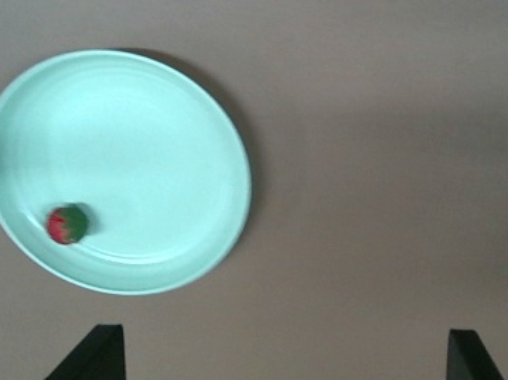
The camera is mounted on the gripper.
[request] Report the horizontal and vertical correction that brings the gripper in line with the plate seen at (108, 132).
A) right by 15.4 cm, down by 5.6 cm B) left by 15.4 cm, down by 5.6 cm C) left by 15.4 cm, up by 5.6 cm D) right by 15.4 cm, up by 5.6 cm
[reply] C)
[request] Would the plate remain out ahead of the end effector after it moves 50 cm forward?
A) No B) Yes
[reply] A)
